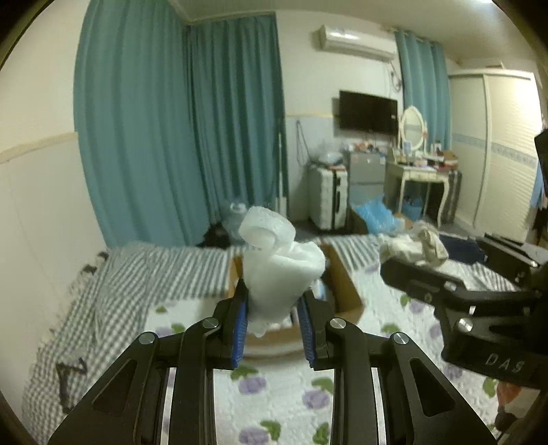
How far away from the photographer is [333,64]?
162.7cm

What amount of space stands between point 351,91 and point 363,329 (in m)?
2.187

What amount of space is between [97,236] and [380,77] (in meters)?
2.756

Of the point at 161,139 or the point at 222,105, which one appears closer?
the point at 161,139

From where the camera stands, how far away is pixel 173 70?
48.04 inches

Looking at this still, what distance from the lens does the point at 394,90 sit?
1718mm

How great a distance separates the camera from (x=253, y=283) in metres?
0.094

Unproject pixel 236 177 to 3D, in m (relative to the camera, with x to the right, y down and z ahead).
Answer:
(-0.368, -0.564, 2.179)

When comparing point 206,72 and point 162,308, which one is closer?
point 162,308

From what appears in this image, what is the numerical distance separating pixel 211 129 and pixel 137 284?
188.5 centimetres

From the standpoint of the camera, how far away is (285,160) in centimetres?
209.4

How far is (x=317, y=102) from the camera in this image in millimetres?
1833

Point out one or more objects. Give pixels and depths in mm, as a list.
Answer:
- open cardboard box [346,291]: 386 mm
- dressing table [418,178]: 1739 mm
- grey checked blanket [120,291]: 415 mm

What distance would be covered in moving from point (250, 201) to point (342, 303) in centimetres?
199.4

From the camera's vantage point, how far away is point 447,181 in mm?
1729

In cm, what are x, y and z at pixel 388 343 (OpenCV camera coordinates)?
(4.3, 4.2, 6.2)

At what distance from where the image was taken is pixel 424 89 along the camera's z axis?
5.228 ft

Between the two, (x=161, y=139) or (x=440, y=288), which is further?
(x=161, y=139)
